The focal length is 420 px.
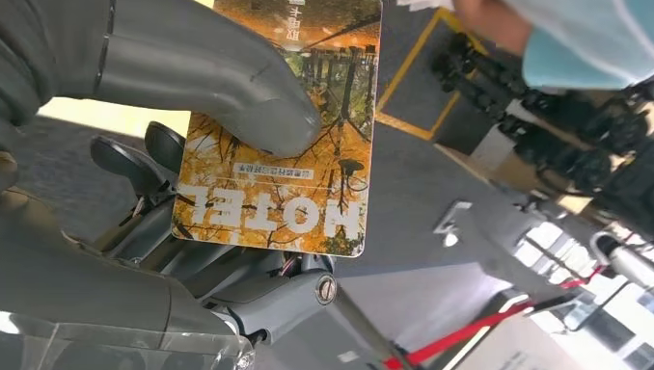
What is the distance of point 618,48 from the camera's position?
626 millimetres

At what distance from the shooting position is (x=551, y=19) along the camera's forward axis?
2.180 ft

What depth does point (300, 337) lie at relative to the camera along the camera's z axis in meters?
1.12

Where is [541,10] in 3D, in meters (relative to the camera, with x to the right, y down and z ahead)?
(0.330, -0.270, 0.668)

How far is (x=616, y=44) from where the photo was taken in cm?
62.5

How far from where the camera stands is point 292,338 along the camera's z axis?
3.718 feet

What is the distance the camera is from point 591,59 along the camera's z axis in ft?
2.13

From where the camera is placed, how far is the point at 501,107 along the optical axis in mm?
1941

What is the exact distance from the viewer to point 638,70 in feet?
2.06

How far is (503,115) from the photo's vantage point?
1918mm
